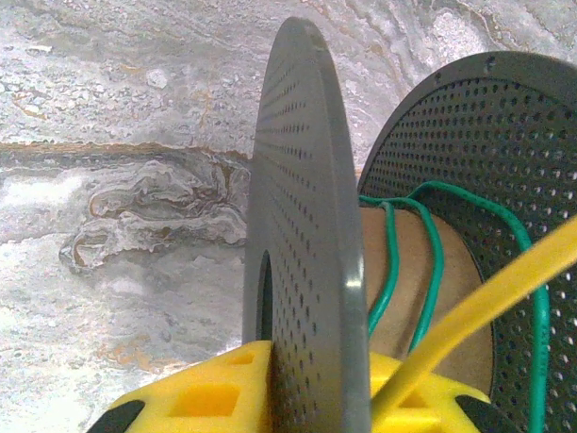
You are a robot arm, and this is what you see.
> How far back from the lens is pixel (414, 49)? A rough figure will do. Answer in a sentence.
The camera sees pixel (414, 49) at a depth of 27 cm.
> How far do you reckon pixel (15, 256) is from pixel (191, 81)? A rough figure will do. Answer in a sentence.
As the crow flies, pixel (15, 256) to pixel (191, 81) is 13 cm.
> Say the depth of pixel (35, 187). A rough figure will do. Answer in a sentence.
From the lens, pixel (35, 187) is about 18 cm away.
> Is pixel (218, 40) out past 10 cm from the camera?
yes
